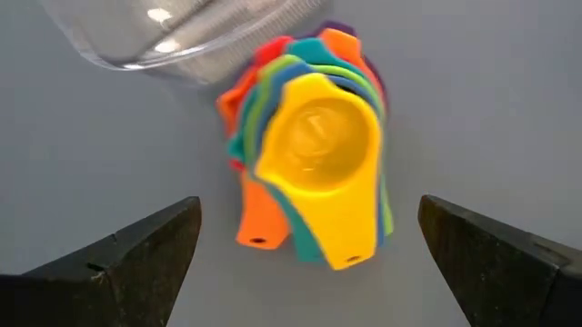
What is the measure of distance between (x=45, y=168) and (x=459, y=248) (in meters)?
0.285

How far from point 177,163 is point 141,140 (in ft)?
0.110

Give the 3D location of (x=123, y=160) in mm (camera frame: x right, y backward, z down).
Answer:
(-129, -228, -3)

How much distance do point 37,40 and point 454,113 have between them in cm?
32.1

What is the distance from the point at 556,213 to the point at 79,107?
0.361 metres

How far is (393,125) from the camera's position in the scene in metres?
0.214

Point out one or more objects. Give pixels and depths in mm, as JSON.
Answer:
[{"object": "measuring cups", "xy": [313, 154], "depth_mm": 140}]

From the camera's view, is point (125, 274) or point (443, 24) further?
point (443, 24)

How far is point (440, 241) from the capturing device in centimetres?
9.5

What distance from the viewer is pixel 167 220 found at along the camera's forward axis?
0.084 metres

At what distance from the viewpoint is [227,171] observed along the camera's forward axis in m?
0.223

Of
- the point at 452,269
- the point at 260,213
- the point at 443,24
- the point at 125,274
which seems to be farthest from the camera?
the point at 443,24

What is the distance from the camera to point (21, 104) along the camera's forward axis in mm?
233

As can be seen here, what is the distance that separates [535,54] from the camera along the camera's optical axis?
0.207 metres

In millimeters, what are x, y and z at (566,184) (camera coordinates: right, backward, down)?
(194, -207, 15)

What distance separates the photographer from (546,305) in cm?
6.1

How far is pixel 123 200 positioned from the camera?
23.0 cm

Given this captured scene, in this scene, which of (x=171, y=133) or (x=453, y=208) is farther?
(x=171, y=133)
